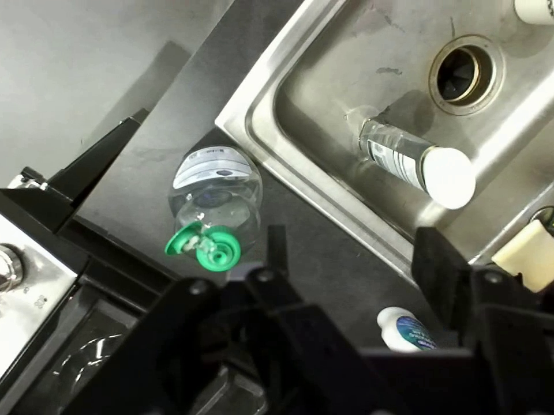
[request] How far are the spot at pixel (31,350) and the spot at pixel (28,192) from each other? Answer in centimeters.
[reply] ~18.4 cm
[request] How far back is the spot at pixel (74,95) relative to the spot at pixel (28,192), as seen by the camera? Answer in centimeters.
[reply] ~77.8 cm
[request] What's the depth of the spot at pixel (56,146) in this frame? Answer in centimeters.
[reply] ~133.1 cm
